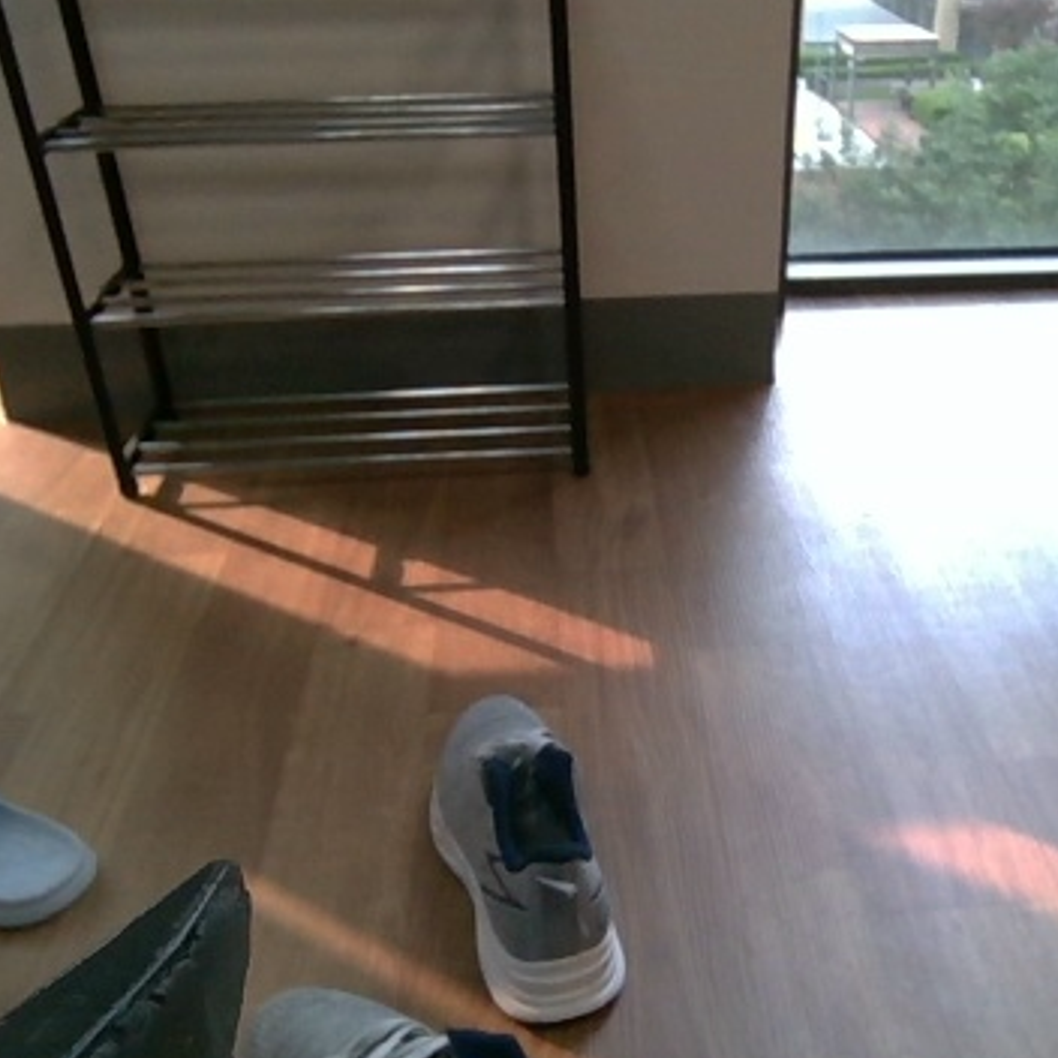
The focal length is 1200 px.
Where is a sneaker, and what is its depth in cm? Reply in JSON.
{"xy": [506, 819], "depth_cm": 66.3}
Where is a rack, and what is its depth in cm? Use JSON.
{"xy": [145, 299], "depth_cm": 135.0}
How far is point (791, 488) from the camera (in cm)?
126.7
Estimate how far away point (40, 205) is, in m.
1.300
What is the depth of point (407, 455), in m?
1.325
